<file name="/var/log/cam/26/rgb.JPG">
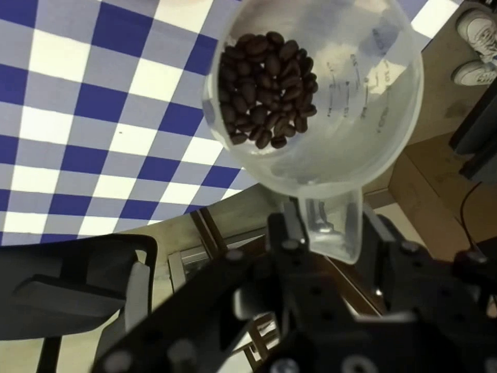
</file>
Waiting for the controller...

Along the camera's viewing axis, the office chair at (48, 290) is 29.6 inches out.
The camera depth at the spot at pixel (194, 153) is 17.8 inches.
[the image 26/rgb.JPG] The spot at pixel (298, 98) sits 8.3 inches from the camera.
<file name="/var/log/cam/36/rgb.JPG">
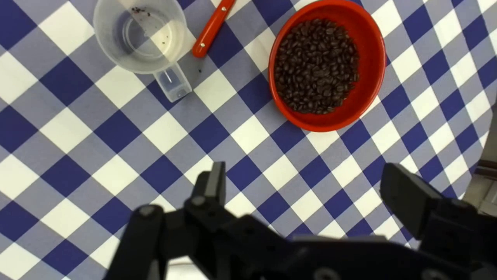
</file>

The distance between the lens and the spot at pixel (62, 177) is 14.1 inches.
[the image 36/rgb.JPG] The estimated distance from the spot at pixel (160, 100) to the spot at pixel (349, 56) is 10.3 inches.
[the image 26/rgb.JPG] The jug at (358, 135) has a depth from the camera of 7.0 inches.
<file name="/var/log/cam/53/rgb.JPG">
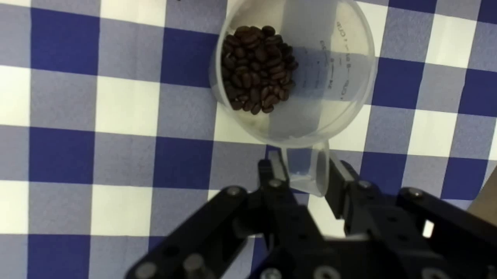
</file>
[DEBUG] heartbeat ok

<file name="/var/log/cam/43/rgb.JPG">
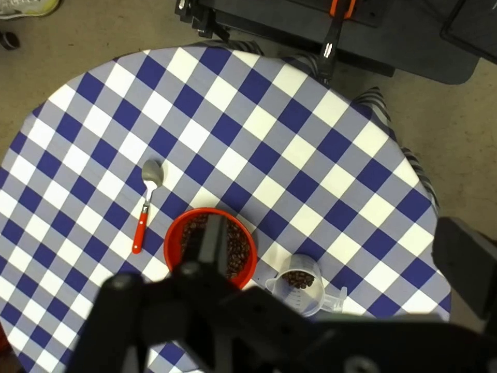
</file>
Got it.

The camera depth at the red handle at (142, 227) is 27.7 inches.
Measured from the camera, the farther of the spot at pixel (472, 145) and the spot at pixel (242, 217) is the spot at pixel (472, 145).
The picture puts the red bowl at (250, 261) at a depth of 25.9 inches.
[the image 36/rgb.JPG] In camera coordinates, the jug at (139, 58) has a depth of 13.5 inches.
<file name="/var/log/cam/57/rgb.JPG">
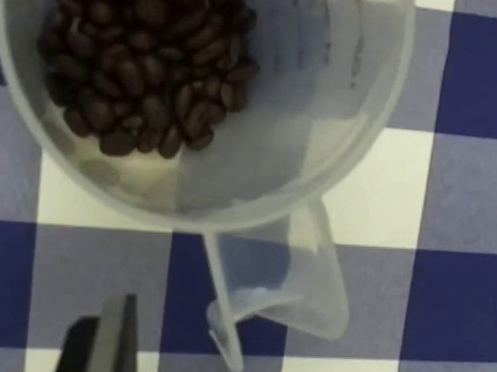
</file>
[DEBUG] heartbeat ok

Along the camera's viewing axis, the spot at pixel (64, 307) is 8.5 inches out.
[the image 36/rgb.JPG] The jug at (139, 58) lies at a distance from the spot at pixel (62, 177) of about 7.0 inches.
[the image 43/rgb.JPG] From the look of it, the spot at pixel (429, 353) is 3.4 inches from the camera.
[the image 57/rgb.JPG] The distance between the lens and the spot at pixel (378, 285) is 9.6 inches.
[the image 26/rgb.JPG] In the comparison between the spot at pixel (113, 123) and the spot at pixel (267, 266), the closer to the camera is the spot at pixel (267, 266).
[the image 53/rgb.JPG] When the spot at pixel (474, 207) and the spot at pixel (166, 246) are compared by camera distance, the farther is the spot at pixel (474, 207).
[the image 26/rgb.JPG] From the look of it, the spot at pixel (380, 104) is 6.7 inches from the camera.
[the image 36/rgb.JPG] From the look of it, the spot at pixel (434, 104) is 18.8 inches from the camera.
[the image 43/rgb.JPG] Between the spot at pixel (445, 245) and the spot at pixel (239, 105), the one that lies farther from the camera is the spot at pixel (239, 105).
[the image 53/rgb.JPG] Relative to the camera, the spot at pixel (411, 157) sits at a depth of 10.1 inches.
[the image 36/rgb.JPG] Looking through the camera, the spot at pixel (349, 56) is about 15.3 inches away.
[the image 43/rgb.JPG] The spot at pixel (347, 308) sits 26.9 inches from the camera.
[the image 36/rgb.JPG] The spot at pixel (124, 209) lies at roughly 15.3 inches from the camera.
